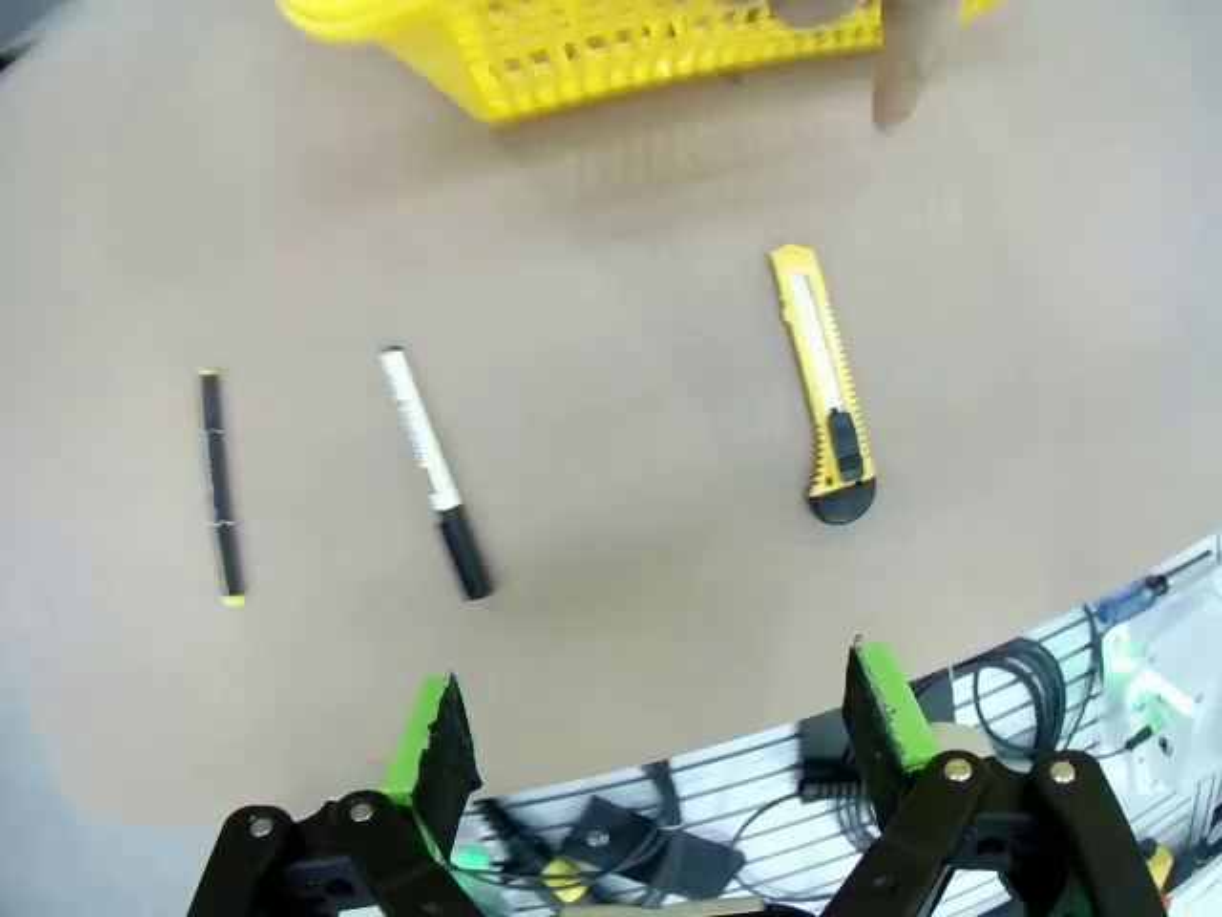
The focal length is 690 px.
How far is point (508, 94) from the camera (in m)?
0.286
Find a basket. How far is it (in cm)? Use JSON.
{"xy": [510, 58], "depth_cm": 24.1}
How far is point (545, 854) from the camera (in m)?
0.510
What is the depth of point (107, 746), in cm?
36.6
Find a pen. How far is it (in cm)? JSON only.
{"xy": [447, 505], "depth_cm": 34.5}
